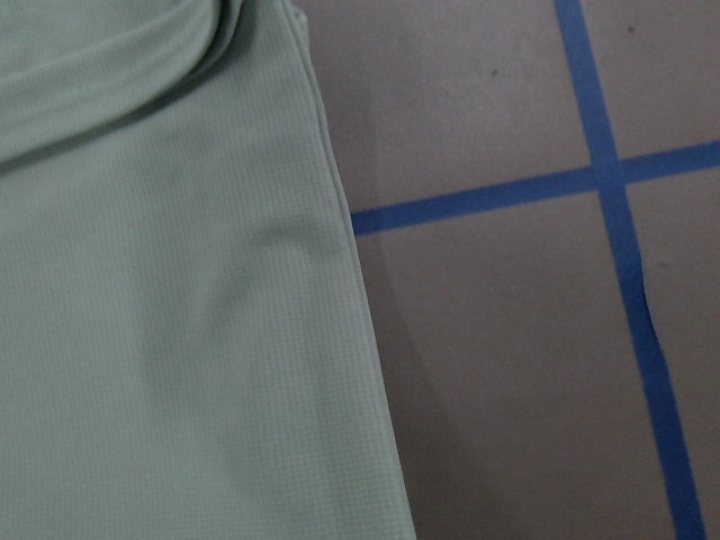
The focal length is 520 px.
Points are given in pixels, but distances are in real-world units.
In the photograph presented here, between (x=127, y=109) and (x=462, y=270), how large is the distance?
151 millimetres

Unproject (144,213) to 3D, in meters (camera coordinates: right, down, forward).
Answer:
(-0.088, -0.022, 0.211)

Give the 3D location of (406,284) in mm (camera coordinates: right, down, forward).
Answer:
(17, 6, 200)

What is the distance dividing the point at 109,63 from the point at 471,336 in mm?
184

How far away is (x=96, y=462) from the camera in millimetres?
206

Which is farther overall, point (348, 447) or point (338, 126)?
point (338, 126)

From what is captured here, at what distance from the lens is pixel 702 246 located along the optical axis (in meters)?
0.187

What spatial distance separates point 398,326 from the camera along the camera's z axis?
0.199m

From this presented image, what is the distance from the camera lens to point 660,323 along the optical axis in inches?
7.33

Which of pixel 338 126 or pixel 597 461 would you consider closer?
pixel 597 461

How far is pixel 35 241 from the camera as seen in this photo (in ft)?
0.716

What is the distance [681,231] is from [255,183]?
0.517 feet

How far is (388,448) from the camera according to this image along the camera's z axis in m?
0.187

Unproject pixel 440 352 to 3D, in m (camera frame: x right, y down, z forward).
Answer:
(0.030, 0.032, 0.196)

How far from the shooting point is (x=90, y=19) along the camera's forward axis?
0.223 m

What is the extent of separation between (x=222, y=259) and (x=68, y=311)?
71 millimetres

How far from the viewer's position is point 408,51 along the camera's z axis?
0.211 meters

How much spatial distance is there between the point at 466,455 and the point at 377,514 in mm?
39

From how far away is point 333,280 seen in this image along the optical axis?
0.197 m

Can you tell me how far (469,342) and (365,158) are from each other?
0.272 feet
